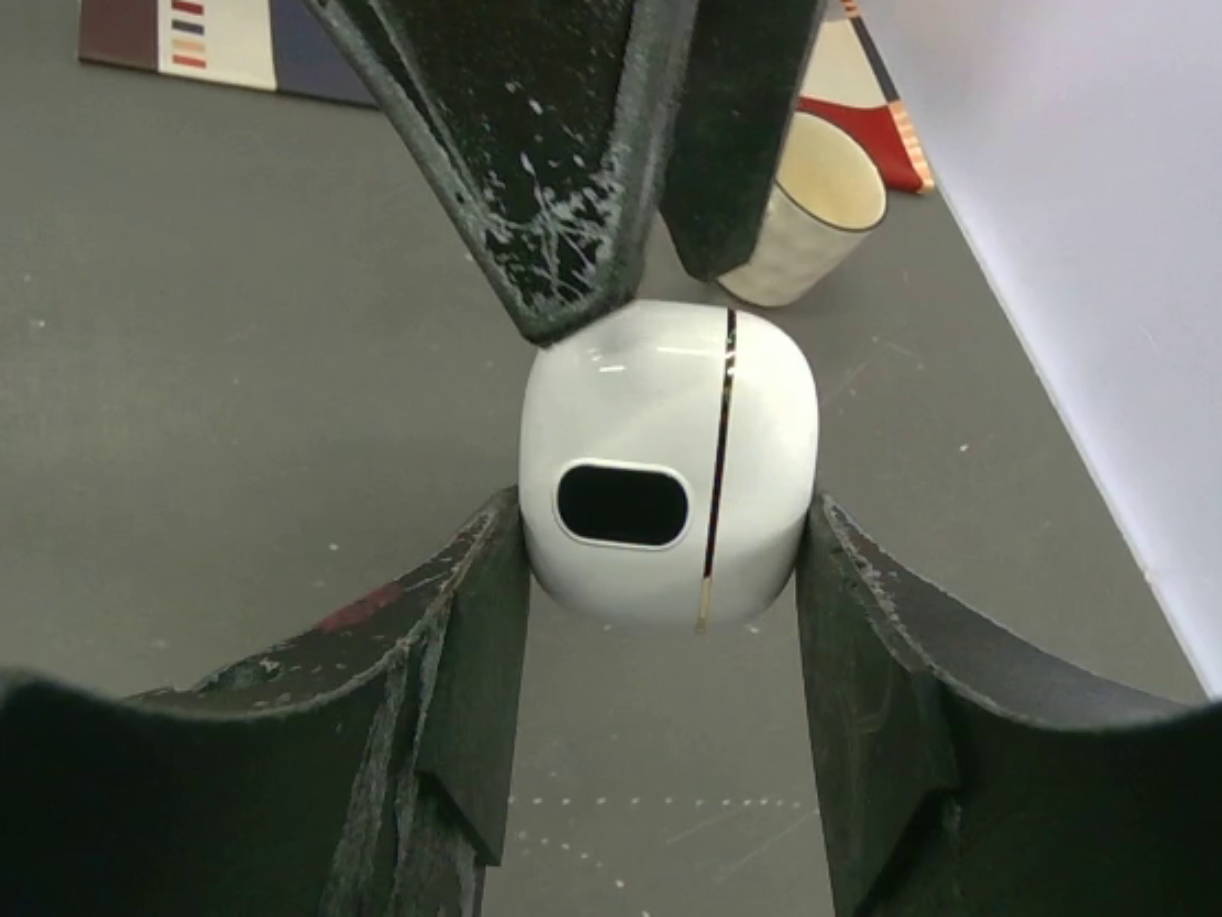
Tell me how wide the white charging case is. -> roughly 1.7 inches
What's the camera depth reading for the white charging case? -> roughly 4.7 inches
